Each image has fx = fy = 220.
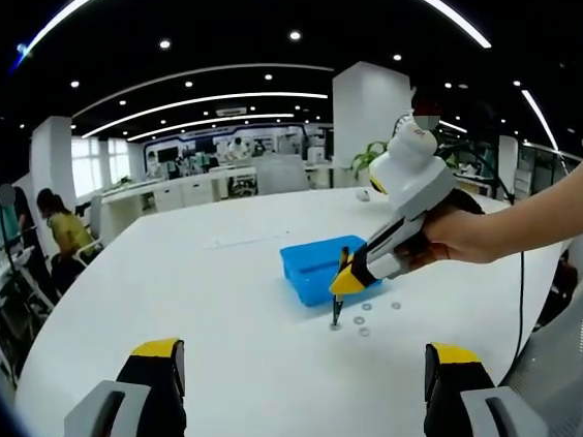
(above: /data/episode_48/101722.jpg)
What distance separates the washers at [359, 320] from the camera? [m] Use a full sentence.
The washers at [359, 320] sit 0.28 meters from the camera.
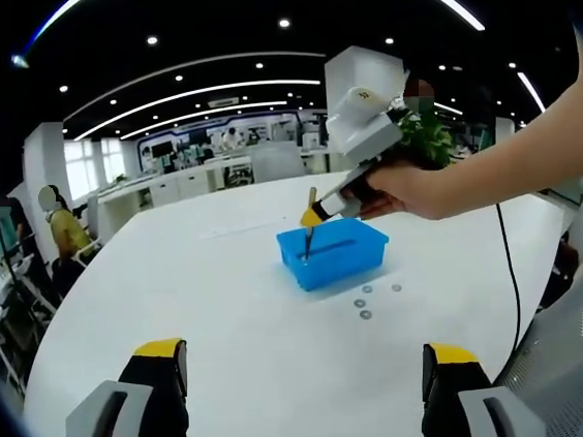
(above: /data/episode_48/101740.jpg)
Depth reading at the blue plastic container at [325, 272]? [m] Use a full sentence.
Seen from the camera, the blue plastic container at [325, 272] lies at a depth of 0.32 meters.
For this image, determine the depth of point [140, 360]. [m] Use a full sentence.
In this image, the depth of point [140, 360] is roughly 0.06 meters.
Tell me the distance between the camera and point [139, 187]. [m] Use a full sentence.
The depth of point [139, 187] is 2.40 meters.
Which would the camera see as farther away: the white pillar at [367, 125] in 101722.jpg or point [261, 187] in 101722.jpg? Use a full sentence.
Checking the white pillar at [367, 125] in 101722.jpg against point [261, 187] in 101722.jpg, the farther from the camera turns out to be the white pillar at [367, 125] in 101722.jpg.
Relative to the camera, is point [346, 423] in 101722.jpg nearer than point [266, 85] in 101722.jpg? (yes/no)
yes
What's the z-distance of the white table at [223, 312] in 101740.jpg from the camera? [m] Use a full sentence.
The image puts the white table at [223, 312] in 101740.jpg at a depth of 0.29 meters.
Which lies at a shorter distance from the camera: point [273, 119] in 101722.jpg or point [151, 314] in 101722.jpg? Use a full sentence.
Between point [273, 119] in 101722.jpg and point [151, 314] in 101722.jpg, the one more in the foreground is point [151, 314] in 101722.jpg.
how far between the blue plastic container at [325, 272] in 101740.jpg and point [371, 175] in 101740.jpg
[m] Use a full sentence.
Taking depth into account, the blue plastic container at [325, 272] in 101740.jpg and point [371, 175] in 101740.jpg are 0.16 meters apart.
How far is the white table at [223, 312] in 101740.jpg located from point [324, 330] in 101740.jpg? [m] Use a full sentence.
The white table at [223, 312] in 101740.jpg and point [324, 330] in 101740.jpg are 0.15 meters apart.
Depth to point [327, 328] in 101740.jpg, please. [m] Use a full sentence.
The z-distance from the camera to point [327, 328] in 101740.jpg is 0.25 meters.
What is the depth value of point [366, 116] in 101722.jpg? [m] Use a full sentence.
The range from the camera to point [366, 116] in 101722.jpg is 2.77 meters.
